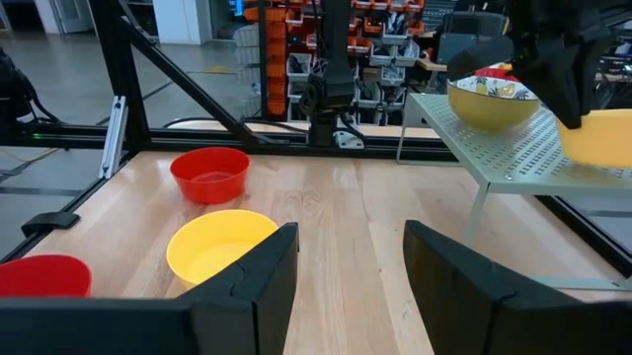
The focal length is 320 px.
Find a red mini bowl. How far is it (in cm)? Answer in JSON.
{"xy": [209, 171], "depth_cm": 54.3}
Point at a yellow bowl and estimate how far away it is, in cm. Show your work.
Position in the image: (595, 144)
Opposite edges: (593, 110), (593, 165)
Size in the image = 165 − 110 = 55 px
Actual size ≈ 5.4 cm
Depth = focal length × actual size ÷ size in the image = 320 × 5.4 ÷ 55 = 31.4 cm
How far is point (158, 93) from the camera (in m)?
3.398
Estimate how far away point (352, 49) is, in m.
2.045
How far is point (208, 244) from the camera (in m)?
0.386
